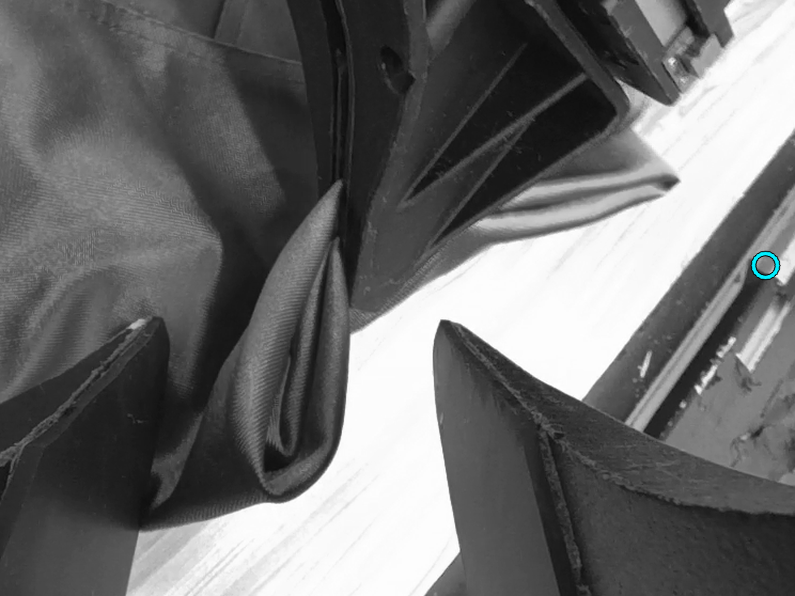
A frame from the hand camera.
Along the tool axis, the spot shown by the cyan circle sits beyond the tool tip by 13.0 cm.
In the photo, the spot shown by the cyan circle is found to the right of the gripper.
